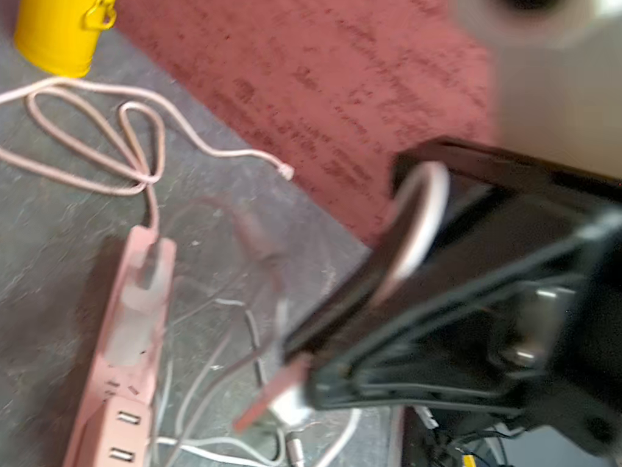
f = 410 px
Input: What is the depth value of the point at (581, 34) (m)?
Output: 0.114 m
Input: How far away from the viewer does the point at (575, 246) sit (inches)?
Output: 4.9 in
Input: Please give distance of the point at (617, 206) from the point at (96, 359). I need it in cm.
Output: 25.8 cm
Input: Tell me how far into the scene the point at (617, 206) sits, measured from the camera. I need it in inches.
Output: 5.2 in
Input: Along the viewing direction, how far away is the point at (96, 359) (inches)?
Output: 9.6 in
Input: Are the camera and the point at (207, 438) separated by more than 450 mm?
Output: no
